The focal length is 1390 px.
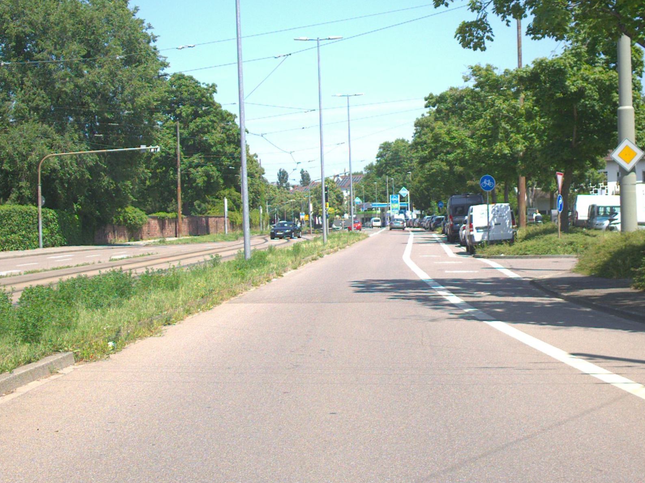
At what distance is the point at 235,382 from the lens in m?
12.6

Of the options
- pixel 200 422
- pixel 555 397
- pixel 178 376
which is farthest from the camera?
pixel 178 376

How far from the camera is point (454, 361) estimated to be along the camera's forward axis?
562 inches

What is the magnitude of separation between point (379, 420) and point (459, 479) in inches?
88.1

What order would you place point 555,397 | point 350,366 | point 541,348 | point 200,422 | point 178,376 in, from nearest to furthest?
point 200,422, point 555,397, point 178,376, point 350,366, point 541,348

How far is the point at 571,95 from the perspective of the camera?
48786mm

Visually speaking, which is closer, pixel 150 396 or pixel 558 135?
pixel 150 396

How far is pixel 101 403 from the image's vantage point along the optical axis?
11.2 m

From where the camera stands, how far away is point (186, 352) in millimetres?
15267

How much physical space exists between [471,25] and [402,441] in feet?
61.8

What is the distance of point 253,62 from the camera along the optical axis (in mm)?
37431

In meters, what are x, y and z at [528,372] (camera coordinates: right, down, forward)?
(1.98, 1.25, 13.36)

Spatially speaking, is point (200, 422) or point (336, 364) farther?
point (336, 364)

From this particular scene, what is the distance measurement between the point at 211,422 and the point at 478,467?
8.26ft

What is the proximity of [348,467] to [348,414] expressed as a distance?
2.22 metres

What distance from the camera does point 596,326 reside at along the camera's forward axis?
18.5 meters

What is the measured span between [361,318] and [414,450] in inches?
418

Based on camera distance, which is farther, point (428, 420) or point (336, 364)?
point (336, 364)

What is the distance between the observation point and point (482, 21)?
27.3 meters

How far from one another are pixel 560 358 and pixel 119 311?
23.0 feet

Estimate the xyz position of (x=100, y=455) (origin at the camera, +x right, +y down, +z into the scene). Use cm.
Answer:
(-142, 136, 889)

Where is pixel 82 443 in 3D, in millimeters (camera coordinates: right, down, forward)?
(-1610, 1349, 9326)

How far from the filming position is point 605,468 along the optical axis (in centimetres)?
837
